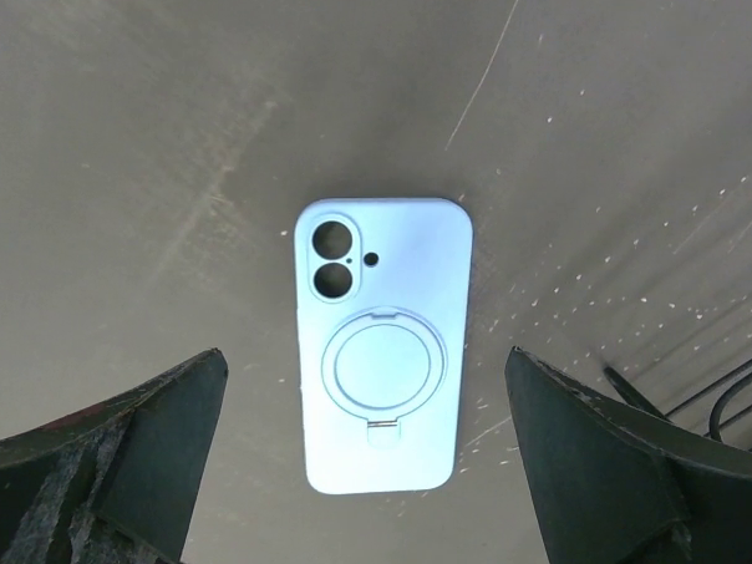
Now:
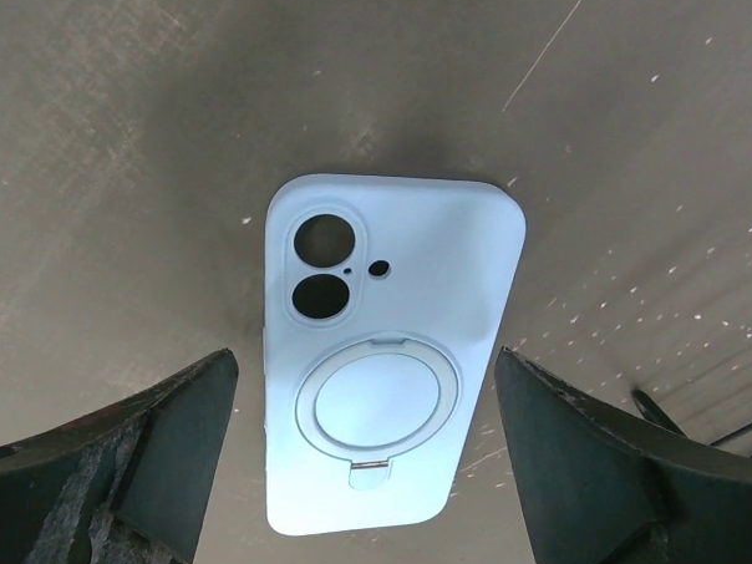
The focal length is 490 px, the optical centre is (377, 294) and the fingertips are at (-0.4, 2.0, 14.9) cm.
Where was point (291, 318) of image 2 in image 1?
[314, 297]
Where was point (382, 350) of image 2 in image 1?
[380, 322]
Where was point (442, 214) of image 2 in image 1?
[410, 219]
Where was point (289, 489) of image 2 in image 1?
[322, 445]
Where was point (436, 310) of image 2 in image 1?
[416, 289]
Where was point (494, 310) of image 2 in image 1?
[460, 289]
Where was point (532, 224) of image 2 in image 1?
[481, 226]
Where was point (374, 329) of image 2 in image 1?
[372, 304]
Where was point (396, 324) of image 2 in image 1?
[388, 300]
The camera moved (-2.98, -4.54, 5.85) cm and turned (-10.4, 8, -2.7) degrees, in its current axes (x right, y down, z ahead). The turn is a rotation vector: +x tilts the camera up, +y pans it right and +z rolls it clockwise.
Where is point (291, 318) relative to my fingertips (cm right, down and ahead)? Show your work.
Match in image 1: (314, 297)
Lens distortion: small
Without the rotation = (314, 297) rotated by (10.4, -8, 2.7) degrees = (243, 201)
Parallax in y = 201 - 318 = -117 px
Pixels from centre = 201 - 294 = -93 px
Depth = (focal length × move down - pixels from centre × move ahead) / parallax = (490 × (-4.54) - (-93) × 5.85) / (-117) = (-2224.6 - (-544.05)) / (-117) = -1680.55 / (-117) = 14.4 cm
Right of the camera = (x - centre x) × depth / focal length = (291 - 377) × 14.4 / 490 = -2.5 cm
Down from the camera = (y - centre y) × depth / focal length = (318 - 294) × 14.4 / 490 = 0.7 cm
From the fingertips = (right, down, depth) - fingertips = (-2.5, 0.7, 14.4) - (-0.4, 2.0, 14.9) = (-2.1, -1.3, -0.5) cm
Would closing now pinch that exact spot? maybe
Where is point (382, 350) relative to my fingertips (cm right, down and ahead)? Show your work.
Match in image 1: (380, 322)
Lens distortion: small
Without the rotation = (380, 322) rotated by (10.4, -8, 2.7) degrees = (312, 231)
Parallax in y = 231 - 350 = -119 px
Pixels from centre = 231 - 294 = -63 px
Depth = (focal length × move down - pixels from centre × move ahead) / parallax = (490 × (-4.54) - (-63) × 5.85) / (-119) = (-2224.6 - (-368.55)) / (-119) = -1856.05 / (-119) = 15.6 cm
Right of the camera = (x - centre x) × depth / focal length = (382 - 377) × 15.6 / 490 = 0.2 cm
Down from the camera = (y - centre y) × depth / focal length = (350 - 294) × 15.6 / 490 = 1.8 cm
From the fingertips = (right, down, depth) - fingertips = (0.2, 1.8, 15.6) - (-0.4, 2.0, 14.9) = (0.6, -0.2, 0.7) cm
Would closing now pinch that exact spot? maybe
